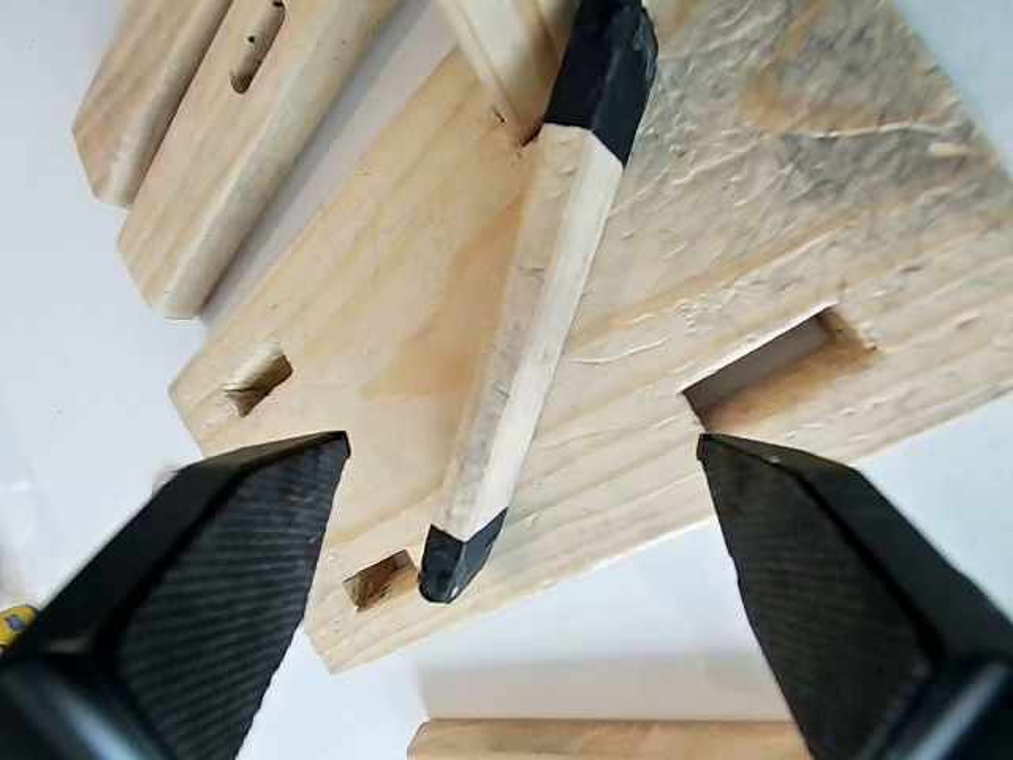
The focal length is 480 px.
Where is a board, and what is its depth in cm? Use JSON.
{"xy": [814, 193], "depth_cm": 9.4}
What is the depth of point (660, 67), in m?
0.100
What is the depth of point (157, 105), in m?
0.168
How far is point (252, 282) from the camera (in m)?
0.192
